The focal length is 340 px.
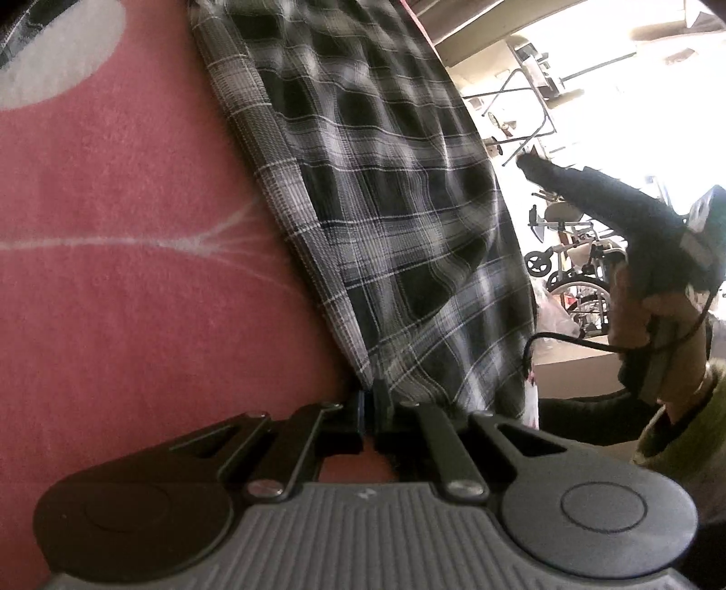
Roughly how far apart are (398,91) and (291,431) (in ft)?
0.799

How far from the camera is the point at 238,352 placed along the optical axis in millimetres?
122

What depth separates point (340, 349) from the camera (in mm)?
151

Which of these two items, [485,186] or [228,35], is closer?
[228,35]

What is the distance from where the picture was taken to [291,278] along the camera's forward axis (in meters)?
0.143

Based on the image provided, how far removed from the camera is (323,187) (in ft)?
0.512

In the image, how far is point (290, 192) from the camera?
0.139 metres

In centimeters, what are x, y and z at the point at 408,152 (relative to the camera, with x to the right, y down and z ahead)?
(2.9, -10.5, 21.4)

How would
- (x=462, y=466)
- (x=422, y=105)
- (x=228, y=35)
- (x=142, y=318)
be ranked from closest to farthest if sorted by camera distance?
(x=462, y=466)
(x=142, y=318)
(x=228, y=35)
(x=422, y=105)

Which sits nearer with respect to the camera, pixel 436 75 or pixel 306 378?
pixel 306 378

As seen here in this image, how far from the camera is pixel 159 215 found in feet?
0.353

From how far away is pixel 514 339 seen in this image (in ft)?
0.882

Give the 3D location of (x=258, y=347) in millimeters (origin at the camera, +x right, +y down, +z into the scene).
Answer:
(-42, 16, 128)

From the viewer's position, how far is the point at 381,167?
191 millimetres

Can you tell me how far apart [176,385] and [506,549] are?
0.109m

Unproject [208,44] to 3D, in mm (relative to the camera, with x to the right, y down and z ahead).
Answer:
(-79, -132, 118)

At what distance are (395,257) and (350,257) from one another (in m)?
0.033

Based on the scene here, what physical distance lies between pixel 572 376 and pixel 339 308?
1.573 m

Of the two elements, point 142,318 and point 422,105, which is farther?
point 422,105

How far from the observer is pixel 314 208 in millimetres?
151

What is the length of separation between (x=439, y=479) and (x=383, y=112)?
0.723ft

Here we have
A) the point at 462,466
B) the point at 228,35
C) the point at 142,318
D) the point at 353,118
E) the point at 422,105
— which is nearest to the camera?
the point at 462,466

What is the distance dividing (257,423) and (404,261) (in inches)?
4.98
